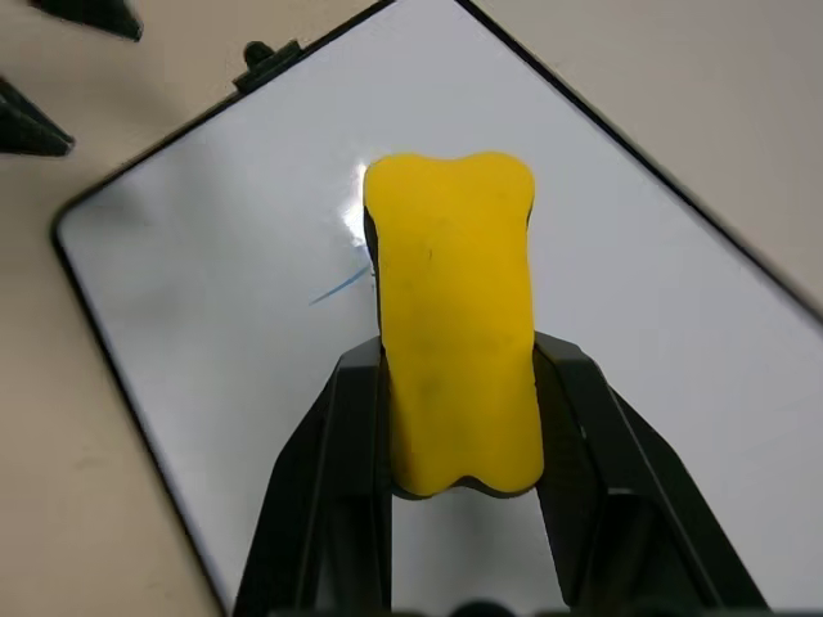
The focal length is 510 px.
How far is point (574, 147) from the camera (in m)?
0.180
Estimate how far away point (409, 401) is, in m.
0.084
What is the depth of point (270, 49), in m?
0.202
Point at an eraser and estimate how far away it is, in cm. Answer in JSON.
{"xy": [450, 323], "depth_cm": 8.8}
